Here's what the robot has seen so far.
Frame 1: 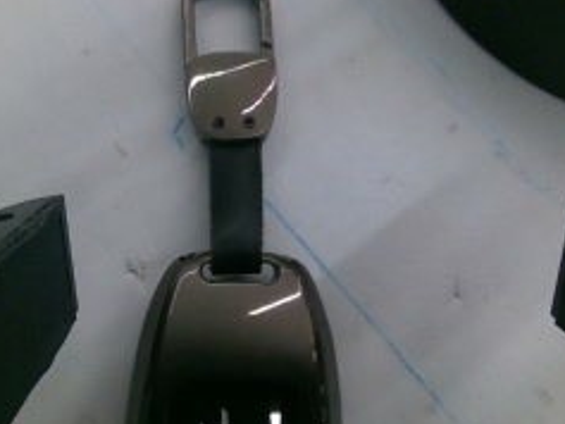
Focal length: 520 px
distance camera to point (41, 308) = 8.1 cm
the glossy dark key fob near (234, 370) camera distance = 9.9 cm
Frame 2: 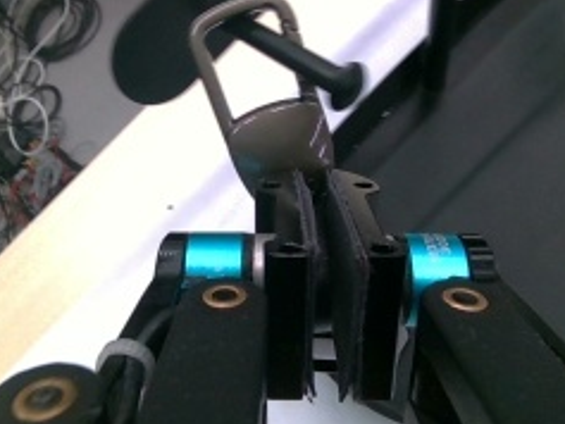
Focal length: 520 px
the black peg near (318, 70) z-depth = 9.4 cm
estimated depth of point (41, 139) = 118.6 cm
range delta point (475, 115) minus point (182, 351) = 21.2 cm
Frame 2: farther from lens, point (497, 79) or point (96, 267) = point (96, 267)
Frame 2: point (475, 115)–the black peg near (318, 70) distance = 20.4 cm
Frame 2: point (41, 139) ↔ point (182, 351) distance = 126.8 cm
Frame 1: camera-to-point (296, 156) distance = 12.5 cm
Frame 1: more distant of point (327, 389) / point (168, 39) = point (168, 39)
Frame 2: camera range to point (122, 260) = 30.5 cm
